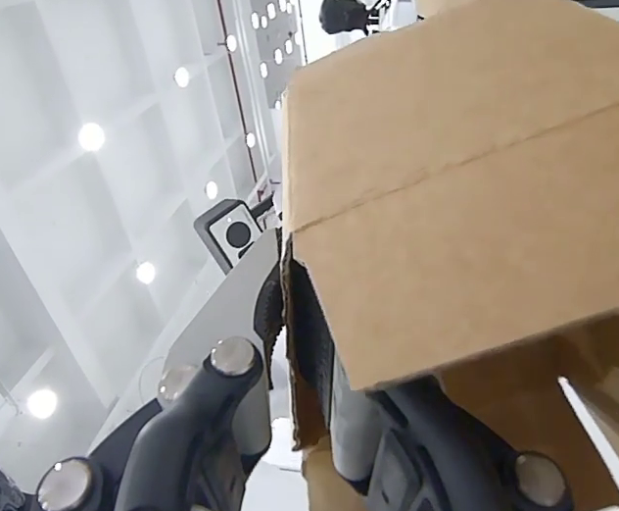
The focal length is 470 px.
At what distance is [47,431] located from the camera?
190.68 inches

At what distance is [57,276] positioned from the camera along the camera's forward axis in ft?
16.11

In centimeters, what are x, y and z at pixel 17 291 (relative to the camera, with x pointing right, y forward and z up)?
(-275.8, 454.6, -35.0)

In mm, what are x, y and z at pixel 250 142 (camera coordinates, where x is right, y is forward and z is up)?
(-947, 7326, 1711)

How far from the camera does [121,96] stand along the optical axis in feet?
18.79

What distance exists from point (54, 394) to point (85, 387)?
29.3cm

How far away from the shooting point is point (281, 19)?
6.94 m

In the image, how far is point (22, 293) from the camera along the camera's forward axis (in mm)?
4554

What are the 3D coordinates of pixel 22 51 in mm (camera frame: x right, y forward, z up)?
(-2868, 4690, 2012)

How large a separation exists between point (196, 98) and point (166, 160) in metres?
1.10

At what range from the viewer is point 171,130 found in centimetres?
634.5

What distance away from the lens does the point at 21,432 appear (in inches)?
182.04

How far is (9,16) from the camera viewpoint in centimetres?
457.5

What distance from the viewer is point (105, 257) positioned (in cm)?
547.9
